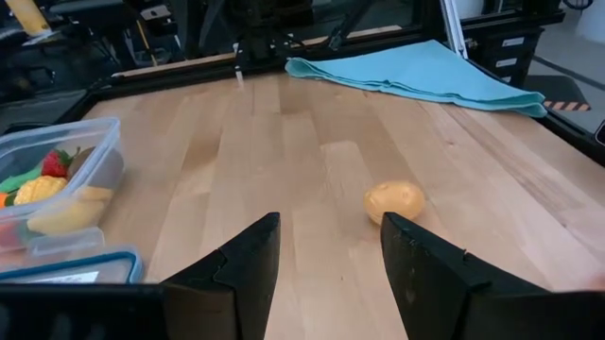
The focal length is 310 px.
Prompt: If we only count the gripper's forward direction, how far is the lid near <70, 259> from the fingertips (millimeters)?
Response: 160 mm

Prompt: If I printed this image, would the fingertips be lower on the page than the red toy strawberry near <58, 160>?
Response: Yes

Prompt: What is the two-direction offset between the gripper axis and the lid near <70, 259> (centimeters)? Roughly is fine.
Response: Left 25 cm; down 13 cm

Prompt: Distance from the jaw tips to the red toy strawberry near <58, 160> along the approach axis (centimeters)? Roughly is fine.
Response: 26 cm

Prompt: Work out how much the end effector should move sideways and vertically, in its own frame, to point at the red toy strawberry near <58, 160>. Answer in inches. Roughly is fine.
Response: Left 13 in; down 2 in

